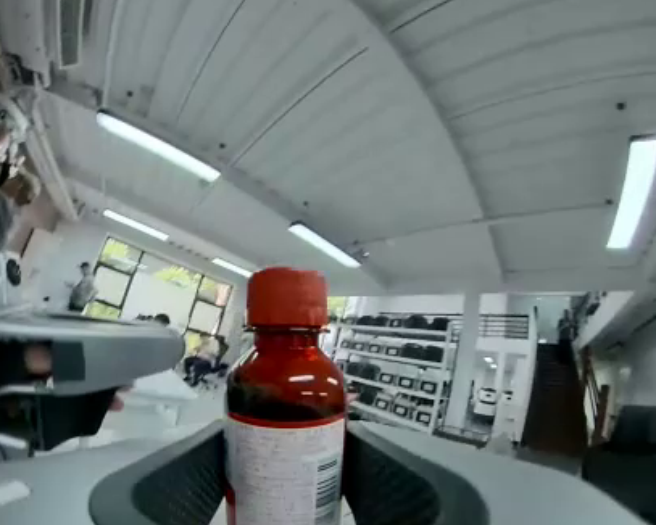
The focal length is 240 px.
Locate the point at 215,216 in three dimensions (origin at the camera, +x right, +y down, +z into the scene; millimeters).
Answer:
(-1702, -749, 3506)

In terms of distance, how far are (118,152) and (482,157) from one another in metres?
3.81

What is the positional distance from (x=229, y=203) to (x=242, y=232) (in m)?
0.83

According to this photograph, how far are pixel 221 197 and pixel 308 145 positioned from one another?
1.51 m

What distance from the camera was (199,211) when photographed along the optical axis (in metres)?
3.44

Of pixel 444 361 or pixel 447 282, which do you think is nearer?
pixel 444 361

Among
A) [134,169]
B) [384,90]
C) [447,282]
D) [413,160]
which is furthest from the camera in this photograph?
[447,282]

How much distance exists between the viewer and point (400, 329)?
3429 millimetres

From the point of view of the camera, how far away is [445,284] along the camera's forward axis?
373.8 cm

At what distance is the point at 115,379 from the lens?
81 mm

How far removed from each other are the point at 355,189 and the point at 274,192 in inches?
37.39

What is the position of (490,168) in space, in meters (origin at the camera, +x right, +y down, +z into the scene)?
(1.359, -0.809, 1.883)

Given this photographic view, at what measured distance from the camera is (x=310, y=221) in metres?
3.29

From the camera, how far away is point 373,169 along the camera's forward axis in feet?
7.42

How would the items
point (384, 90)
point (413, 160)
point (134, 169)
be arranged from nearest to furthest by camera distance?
1. point (384, 90)
2. point (413, 160)
3. point (134, 169)

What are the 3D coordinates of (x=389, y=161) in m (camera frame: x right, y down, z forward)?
(0.547, -0.888, 2.134)

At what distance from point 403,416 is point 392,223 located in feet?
8.30

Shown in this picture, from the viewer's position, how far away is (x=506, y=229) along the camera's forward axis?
2.48 metres

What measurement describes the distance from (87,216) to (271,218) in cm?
438.2

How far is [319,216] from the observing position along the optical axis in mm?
3157

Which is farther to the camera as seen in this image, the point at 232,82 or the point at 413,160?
the point at 413,160

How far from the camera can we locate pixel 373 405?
127.53 inches

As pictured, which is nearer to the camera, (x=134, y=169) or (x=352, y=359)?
(x=134, y=169)
